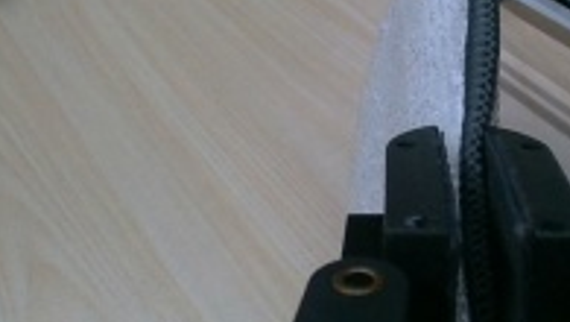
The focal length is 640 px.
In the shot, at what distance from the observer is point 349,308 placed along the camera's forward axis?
0.215ft

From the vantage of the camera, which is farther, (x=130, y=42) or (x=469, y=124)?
(x=130, y=42)

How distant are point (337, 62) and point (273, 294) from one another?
10.0cm

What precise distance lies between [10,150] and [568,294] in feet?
0.87

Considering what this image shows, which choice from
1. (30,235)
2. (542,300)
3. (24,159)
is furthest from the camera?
(24,159)

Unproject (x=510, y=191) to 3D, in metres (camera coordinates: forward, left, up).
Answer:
(0.079, -0.029, -0.004)

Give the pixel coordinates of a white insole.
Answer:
[413,60]

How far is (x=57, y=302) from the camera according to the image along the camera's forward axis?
0.778 ft

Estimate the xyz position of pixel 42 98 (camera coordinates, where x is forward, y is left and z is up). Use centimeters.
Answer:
(30.3, 10.5, 2.8)

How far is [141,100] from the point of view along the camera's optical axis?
0.28 metres

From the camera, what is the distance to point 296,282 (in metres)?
0.21

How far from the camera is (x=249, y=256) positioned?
22.3 centimetres

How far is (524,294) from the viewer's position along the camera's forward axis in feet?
0.23

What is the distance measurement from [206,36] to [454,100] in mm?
201

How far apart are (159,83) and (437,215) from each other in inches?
8.87

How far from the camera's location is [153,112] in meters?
0.28

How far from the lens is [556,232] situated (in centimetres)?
6.8

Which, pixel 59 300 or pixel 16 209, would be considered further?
pixel 16 209
